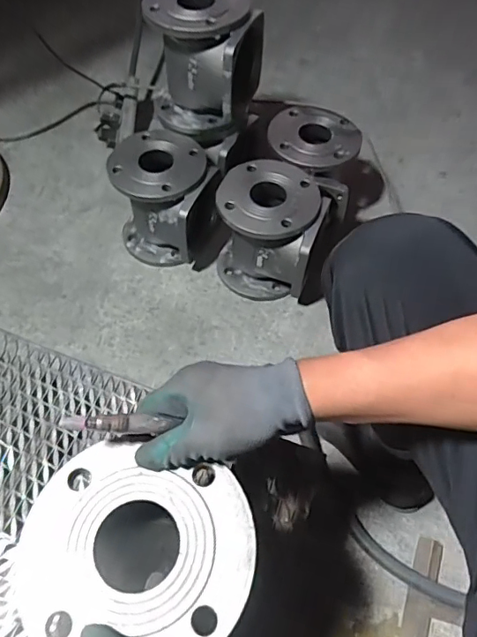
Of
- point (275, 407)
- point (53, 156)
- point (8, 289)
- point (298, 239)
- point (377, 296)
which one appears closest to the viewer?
point (275, 407)

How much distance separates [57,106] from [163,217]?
0.563m

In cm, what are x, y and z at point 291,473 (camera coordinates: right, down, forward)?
(8.1, 24.0, 77.4)

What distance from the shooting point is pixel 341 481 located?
2.536 ft

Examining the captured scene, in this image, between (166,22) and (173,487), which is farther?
(166,22)

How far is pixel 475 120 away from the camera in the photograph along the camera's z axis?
120.2 cm

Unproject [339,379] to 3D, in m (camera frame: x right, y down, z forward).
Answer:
(0.075, 0.046, 0.376)

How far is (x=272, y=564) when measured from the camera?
0.723 meters

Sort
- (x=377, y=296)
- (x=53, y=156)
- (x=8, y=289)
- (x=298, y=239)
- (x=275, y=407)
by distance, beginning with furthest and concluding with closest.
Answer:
(x=53, y=156) > (x=8, y=289) > (x=298, y=239) > (x=377, y=296) > (x=275, y=407)

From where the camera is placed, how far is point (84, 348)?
2.932 feet

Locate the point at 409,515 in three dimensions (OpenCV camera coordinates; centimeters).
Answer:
(25.8, 29.7, 75.7)

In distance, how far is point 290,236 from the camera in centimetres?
80.6

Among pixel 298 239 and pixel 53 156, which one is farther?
pixel 53 156

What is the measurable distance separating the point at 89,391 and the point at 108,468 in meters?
0.259

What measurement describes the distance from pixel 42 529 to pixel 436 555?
23.30 inches

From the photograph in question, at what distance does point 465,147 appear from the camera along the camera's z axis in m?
1.166

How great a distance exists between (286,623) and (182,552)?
0.414 meters

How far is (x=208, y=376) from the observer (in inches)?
15.72

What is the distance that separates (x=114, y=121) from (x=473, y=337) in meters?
0.951

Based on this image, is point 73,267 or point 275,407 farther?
point 73,267

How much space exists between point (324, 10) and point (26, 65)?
0.750m

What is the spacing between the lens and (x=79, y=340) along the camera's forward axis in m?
0.902

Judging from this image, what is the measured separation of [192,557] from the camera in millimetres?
368
